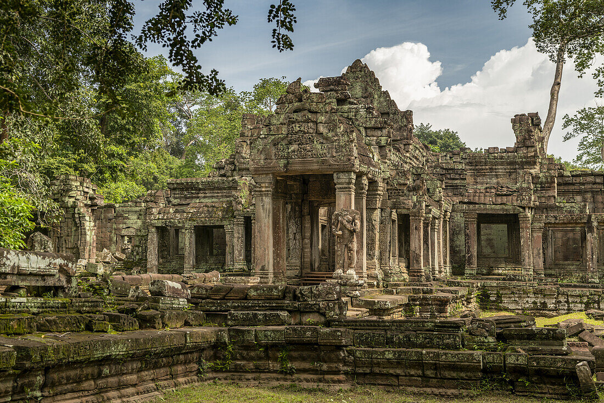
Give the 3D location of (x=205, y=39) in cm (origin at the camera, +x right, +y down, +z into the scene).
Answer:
(-84, -141, 475)

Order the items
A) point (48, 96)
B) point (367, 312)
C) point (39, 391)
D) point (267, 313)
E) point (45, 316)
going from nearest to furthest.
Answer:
point (39, 391), point (45, 316), point (267, 313), point (367, 312), point (48, 96)

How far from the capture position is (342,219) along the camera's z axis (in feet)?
37.6

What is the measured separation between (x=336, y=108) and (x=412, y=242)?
19.0 ft

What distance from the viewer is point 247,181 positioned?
21.3 metres

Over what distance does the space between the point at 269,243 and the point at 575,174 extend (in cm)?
1592

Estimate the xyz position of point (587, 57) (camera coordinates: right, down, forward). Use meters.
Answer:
(7.53, -3.80, 14.43)

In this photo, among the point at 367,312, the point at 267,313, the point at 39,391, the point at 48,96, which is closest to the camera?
the point at 39,391

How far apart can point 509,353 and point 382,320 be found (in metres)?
1.53

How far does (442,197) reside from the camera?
1938 centimetres

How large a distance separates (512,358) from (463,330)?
2.30 ft

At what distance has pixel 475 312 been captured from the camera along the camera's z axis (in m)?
14.4

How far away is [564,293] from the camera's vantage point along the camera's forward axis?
583 inches

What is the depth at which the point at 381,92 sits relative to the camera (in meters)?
17.0

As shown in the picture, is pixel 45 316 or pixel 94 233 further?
pixel 94 233

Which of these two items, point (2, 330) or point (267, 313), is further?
point (267, 313)

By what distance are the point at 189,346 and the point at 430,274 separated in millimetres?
12540

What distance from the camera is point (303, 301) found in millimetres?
7312

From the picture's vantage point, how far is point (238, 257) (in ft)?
65.4

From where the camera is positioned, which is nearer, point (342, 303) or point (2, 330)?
point (2, 330)

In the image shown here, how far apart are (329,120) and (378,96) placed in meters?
5.74

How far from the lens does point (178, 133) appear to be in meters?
48.2

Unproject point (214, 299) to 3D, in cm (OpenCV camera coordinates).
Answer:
(-121, 135, 756)
